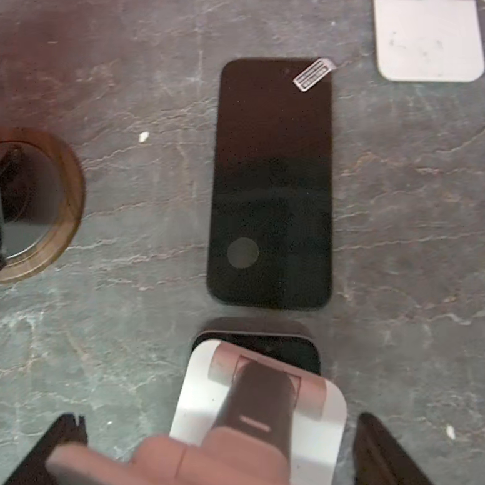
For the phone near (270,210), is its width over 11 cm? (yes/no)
No.

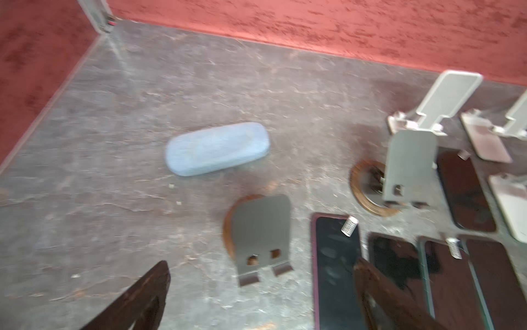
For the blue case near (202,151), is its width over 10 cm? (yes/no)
No.

